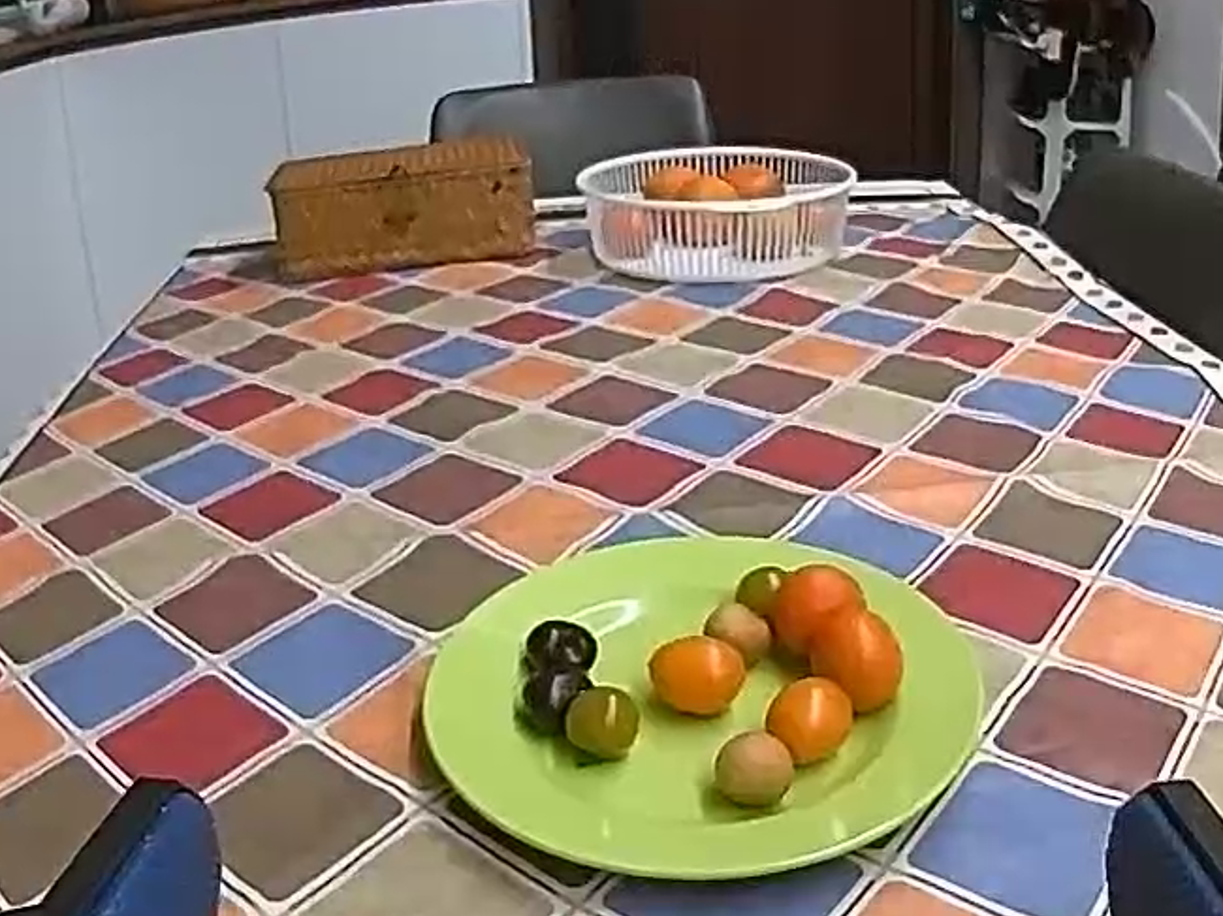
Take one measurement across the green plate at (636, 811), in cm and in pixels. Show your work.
True size ≈ 21.9 cm
Edge pixels: (422, 708), (981, 708)
Size in the image = 981 − 422 = 559 px
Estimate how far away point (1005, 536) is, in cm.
58.5
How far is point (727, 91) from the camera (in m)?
2.54
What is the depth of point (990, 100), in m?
2.41
